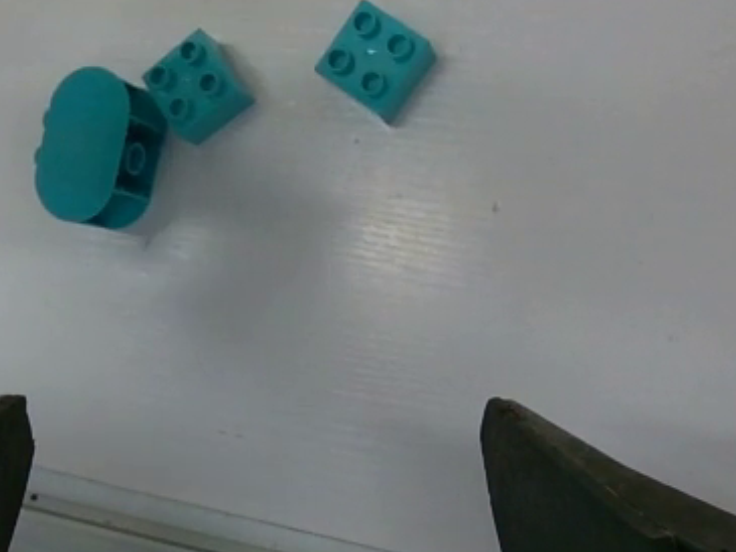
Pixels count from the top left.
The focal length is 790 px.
Before I pick it up, is the rounded blue lego at pixel (97,154) wider than 6 cm? Write 1 for yes and 0 for no. Answer: 0
